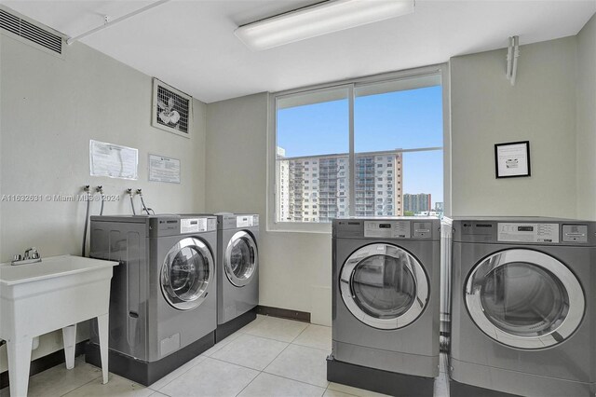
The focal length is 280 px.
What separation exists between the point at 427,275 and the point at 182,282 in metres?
1.77

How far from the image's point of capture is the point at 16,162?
1.87 metres

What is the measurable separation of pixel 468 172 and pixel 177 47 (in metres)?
2.73

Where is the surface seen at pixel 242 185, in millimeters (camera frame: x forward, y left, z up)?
(3336, 671, 152)

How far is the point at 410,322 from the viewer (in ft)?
5.52

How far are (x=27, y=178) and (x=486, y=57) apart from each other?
3.73 meters

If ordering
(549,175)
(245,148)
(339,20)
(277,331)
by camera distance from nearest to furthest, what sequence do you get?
1. (339,20)
2. (549,175)
3. (277,331)
4. (245,148)

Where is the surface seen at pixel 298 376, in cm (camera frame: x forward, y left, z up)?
(195, 0, -126)

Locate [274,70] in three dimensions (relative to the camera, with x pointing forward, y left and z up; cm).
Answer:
(271, 23, 126)

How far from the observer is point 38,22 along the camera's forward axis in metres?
2.00

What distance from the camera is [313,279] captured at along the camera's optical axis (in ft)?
9.63

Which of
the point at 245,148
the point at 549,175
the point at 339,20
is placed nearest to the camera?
the point at 339,20

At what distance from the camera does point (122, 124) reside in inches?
101

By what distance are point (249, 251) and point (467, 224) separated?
2.04m

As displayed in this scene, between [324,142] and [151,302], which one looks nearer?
[151,302]

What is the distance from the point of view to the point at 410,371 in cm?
168

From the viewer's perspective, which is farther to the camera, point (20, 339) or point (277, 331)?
point (277, 331)

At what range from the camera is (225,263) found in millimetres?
2516

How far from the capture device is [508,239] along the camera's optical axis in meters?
1.52

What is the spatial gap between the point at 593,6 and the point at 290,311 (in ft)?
11.4

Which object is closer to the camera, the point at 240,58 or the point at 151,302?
the point at 151,302

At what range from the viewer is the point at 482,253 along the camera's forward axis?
5.14ft

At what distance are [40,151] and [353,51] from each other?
2552 mm
